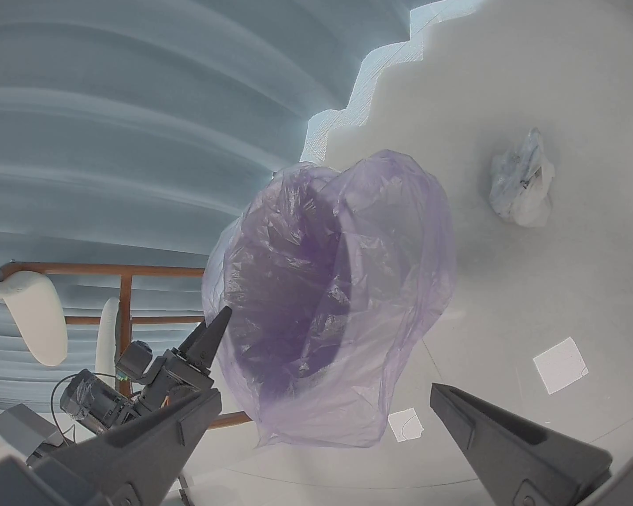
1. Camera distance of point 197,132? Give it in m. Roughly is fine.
0.41 m
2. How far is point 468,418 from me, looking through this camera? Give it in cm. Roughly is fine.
5 cm
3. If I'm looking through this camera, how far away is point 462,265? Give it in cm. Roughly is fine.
29 cm
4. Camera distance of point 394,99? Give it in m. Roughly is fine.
0.42 m
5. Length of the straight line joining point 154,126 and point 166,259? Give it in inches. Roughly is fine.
16 in
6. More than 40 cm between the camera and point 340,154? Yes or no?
yes
